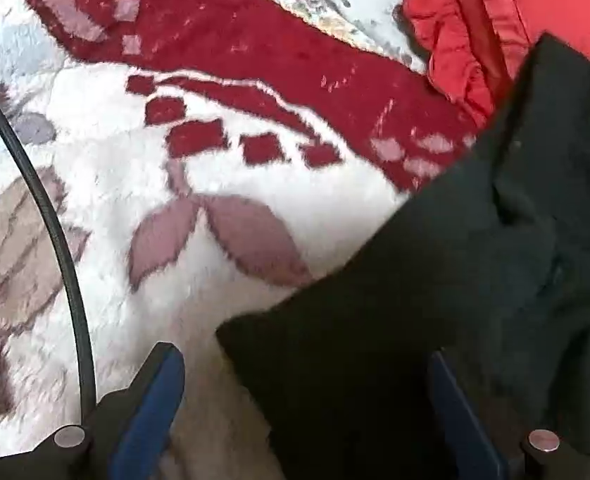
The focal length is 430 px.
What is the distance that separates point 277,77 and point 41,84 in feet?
0.439

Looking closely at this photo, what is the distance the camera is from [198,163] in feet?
0.626

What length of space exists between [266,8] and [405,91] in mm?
112

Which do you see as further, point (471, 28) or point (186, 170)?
point (471, 28)

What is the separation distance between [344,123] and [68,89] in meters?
0.151

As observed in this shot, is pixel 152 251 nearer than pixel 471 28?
Yes

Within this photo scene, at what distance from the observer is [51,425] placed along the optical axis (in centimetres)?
11.5

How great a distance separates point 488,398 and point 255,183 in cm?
13.5

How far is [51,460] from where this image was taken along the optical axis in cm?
6.3

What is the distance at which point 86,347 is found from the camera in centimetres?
13.1

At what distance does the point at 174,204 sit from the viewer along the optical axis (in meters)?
0.174

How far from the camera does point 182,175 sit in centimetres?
18.5

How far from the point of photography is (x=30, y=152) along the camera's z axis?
0.582 feet

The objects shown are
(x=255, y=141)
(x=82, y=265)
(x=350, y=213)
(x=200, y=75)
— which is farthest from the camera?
(x=200, y=75)

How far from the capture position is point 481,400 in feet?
0.277

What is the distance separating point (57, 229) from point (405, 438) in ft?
0.463

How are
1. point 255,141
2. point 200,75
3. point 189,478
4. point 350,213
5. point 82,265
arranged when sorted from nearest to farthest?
point 189,478 → point 82,265 → point 350,213 → point 255,141 → point 200,75

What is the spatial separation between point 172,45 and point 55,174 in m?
0.111

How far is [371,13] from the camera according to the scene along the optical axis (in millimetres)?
301

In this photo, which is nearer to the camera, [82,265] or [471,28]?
[82,265]

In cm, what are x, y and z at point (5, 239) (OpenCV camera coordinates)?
(-12.0, -0.1, 15.1)

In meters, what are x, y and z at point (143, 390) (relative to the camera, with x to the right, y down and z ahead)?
(-0.034, 0.033, 0.087)

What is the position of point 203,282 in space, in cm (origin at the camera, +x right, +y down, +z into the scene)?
(-3.4, 1.6, 15.6)
